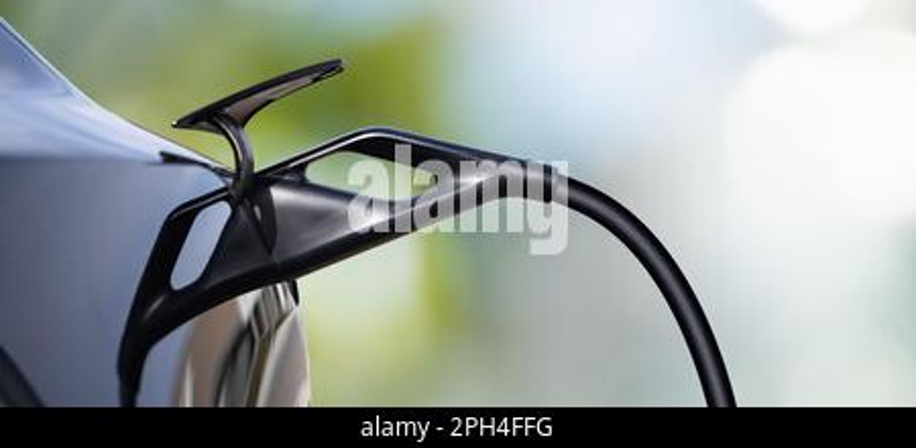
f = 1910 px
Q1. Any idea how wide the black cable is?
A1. The estimated width of the black cable is 0.02 m.

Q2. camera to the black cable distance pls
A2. The estimated depth of the black cable from the camera is 1.52 m.

